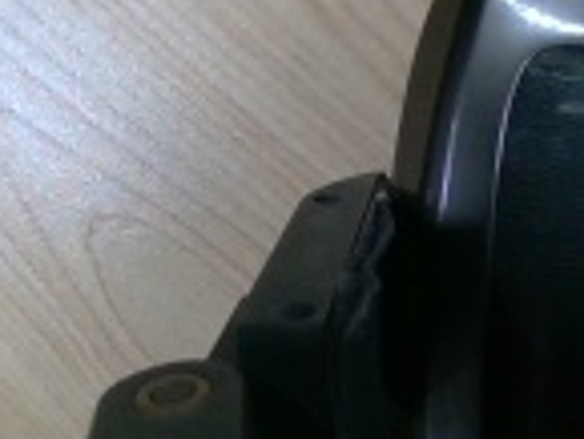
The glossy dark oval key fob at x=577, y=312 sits 3.5in from the camera.
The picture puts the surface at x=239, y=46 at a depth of 6.2in.
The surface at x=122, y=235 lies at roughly 6.8in from the camera.
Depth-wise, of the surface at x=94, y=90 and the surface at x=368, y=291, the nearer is the surface at x=368, y=291.
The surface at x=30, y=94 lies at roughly 6.7in from the camera.
